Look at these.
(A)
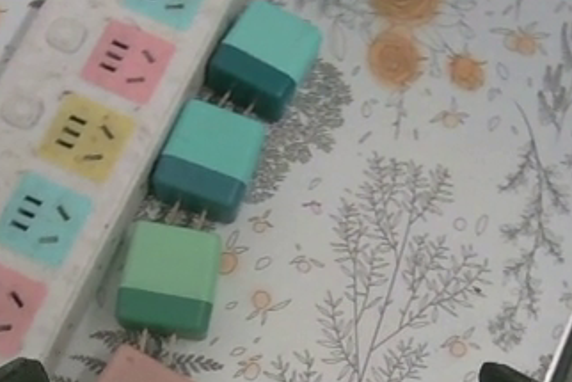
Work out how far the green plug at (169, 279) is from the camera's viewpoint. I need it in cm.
About 30.1cm from the camera.

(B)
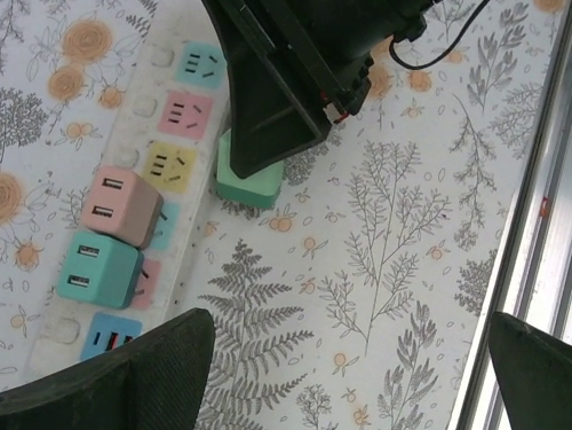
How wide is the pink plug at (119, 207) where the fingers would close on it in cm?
4.4cm, roughly.

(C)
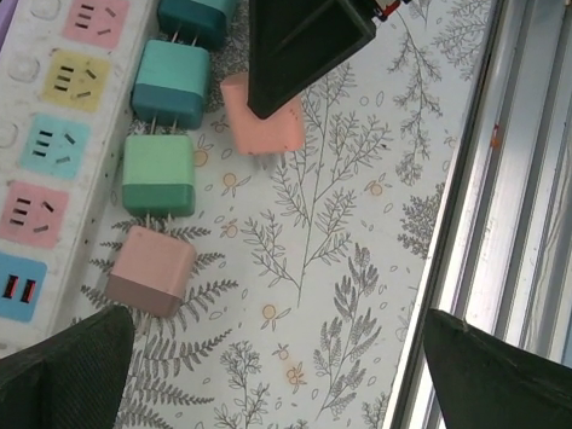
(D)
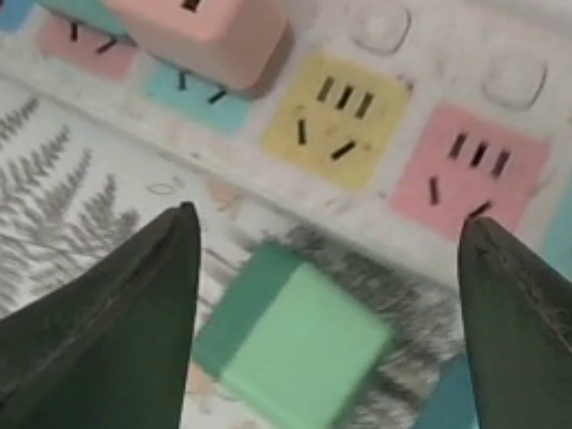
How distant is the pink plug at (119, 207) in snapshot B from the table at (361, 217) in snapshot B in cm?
Approximately 16.8cm.

